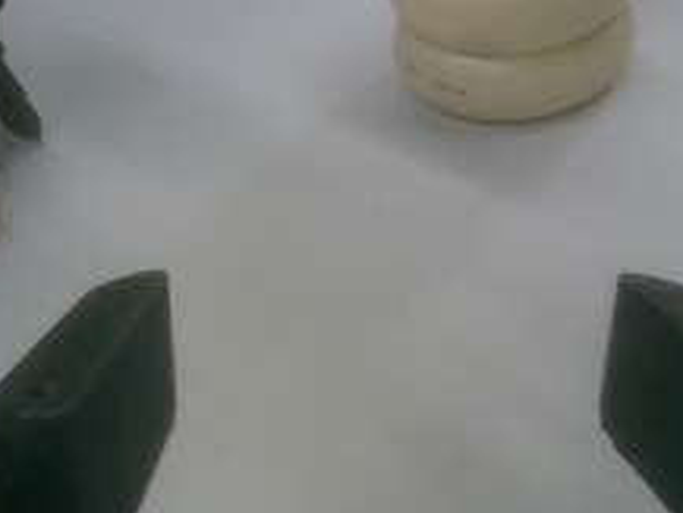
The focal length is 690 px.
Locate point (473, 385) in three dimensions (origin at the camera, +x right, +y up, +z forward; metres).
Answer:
(0.041, -0.040, 0.212)

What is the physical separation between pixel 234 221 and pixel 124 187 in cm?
6.3

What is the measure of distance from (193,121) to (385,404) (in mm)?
187

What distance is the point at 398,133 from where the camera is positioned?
0.989 ft

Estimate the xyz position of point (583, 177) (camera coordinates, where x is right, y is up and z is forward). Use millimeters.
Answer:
(93, 30, 265)

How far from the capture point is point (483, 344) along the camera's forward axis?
0.22m

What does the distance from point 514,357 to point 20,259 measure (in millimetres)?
205

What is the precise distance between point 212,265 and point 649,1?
25.1 centimetres

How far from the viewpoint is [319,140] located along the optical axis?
0.31 m

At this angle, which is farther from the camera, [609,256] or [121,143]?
[121,143]

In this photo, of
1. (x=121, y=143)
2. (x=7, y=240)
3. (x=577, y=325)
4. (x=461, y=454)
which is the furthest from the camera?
(x=121, y=143)

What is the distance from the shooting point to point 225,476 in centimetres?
20.3

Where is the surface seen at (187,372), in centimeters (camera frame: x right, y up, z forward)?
(-5.3, -4.0, 23.2)

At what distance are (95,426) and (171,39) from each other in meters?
0.36

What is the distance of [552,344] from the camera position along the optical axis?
0.713 feet

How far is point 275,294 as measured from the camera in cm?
25.0

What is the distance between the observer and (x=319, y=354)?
22.9 cm

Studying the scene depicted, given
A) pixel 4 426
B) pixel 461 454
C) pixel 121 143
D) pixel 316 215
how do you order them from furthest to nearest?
pixel 121 143 > pixel 316 215 > pixel 461 454 > pixel 4 426

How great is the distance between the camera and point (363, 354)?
226mm

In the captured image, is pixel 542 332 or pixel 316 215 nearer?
pixel 542 332

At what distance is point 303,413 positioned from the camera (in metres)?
0.21
